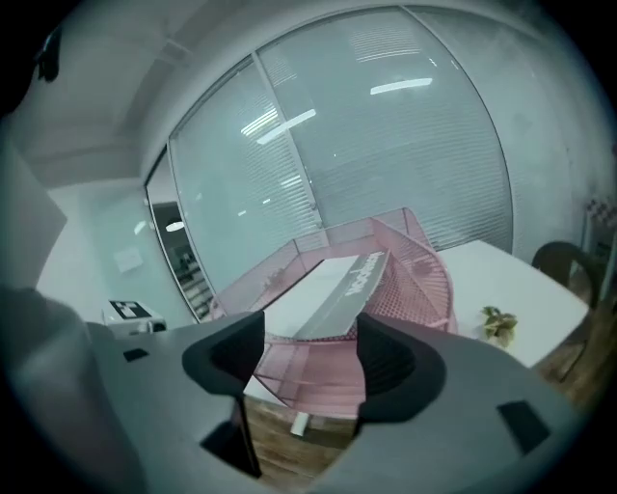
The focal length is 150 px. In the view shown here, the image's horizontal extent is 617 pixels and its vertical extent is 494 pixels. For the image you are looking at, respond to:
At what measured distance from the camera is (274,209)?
78.7 cm

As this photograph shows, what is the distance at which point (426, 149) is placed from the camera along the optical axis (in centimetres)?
48.1

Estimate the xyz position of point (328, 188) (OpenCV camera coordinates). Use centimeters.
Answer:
(9.0, -26.9, 66.9)

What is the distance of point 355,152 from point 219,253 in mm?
1112

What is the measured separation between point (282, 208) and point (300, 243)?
40.3 centimetres

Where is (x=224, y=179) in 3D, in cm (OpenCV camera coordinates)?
(-56.8, -43.2, 84.3)

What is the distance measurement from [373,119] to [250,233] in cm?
91.3

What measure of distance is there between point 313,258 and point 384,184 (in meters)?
0.477

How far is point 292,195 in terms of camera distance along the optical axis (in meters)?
0.735

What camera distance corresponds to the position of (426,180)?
0.522 metres

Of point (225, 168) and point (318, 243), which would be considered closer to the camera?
point (318, 243)

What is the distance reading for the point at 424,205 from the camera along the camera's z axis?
1.821ft

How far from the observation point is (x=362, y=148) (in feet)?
1.873

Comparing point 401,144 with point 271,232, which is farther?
point 271,232

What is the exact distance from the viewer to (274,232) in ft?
2.697

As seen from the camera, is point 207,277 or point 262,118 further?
point 207,277

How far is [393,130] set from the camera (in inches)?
19.86
